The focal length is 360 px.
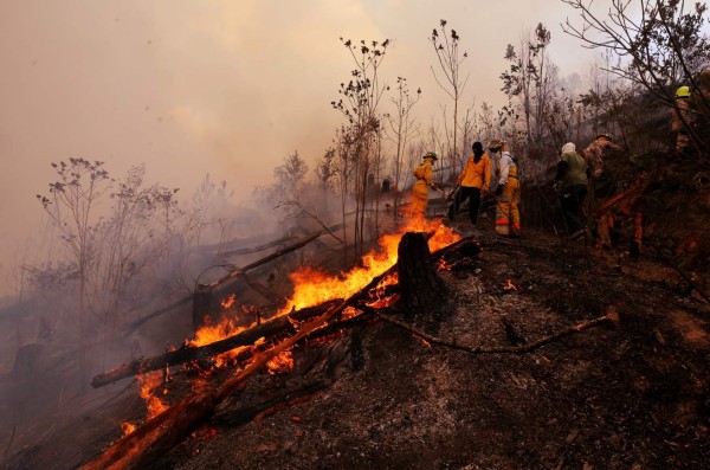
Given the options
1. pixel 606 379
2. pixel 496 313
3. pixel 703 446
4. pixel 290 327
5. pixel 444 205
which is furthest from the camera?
pixel 444 205

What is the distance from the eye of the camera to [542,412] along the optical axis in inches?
126

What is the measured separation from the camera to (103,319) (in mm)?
13453

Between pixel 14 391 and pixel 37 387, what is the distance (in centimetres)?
76

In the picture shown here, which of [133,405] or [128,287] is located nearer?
[133,405]

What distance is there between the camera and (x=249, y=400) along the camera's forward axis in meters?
4.34

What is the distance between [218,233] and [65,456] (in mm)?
20878

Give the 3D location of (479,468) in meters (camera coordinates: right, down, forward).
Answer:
(0.96, 1.80, 2.79)

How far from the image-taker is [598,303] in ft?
14.1

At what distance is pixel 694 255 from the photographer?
505 cm

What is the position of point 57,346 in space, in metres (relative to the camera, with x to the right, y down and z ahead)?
(-11.94, 4.46, 14.51)

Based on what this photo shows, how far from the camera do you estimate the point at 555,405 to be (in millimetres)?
3240

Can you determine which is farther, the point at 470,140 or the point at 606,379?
the point at 470,140

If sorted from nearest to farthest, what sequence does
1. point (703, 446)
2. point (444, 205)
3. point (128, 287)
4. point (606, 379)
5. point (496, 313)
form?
point (703, 446), point (606, 379), point (496, 313), point (444, 205), point (128, 287)

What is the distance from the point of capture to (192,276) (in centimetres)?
1465

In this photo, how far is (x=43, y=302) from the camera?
707 inches

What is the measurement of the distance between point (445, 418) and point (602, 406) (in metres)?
1.35

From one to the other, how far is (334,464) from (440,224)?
5.84 metres

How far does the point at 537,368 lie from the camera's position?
3.62 meters

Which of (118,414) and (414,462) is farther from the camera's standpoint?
(118,414)

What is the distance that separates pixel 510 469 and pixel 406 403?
3.52 feet

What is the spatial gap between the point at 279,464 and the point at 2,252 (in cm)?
4345

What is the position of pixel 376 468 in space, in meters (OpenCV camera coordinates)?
(0.18, 1.91, 2.96)
